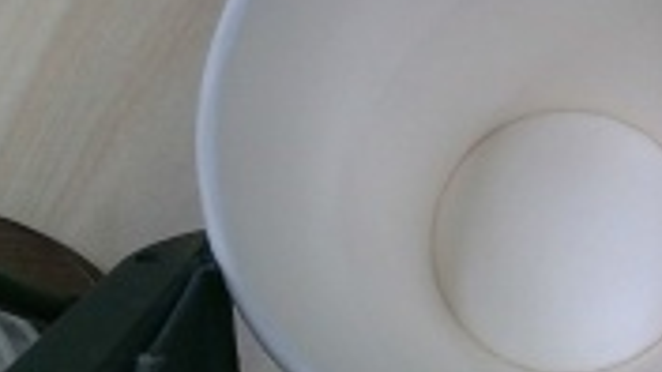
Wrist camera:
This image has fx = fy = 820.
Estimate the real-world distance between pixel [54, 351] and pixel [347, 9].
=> 0.052 meters
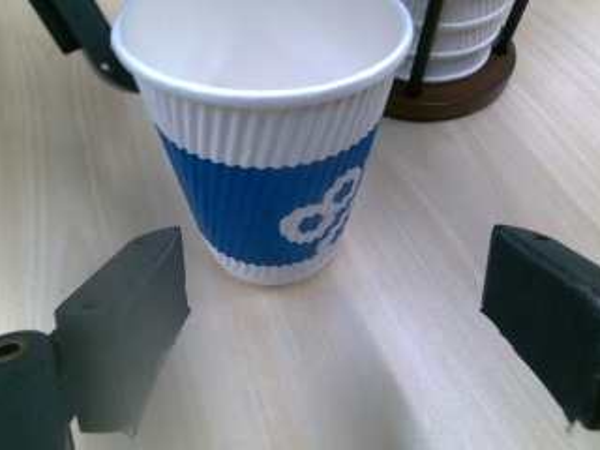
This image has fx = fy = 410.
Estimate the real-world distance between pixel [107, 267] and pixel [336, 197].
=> 0.071 meters
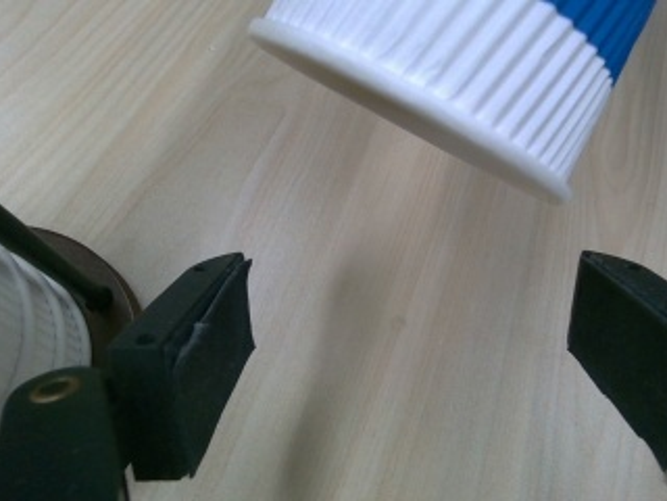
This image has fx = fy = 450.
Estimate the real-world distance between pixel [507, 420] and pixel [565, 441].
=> 0.022 meters
